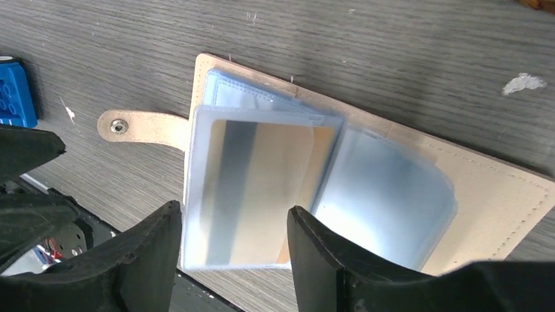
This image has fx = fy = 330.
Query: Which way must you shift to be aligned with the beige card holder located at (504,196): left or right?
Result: Right.
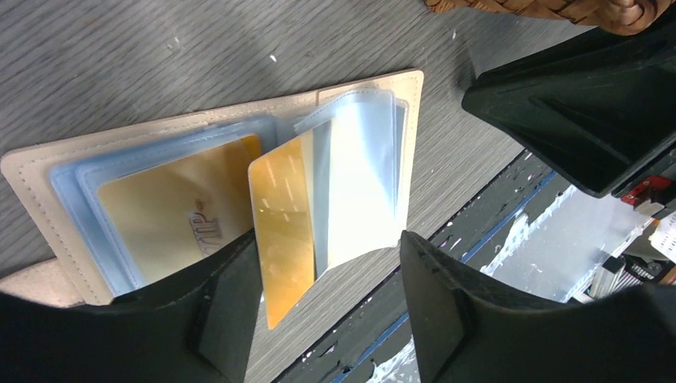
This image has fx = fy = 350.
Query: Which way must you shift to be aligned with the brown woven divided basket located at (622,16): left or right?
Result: Right.
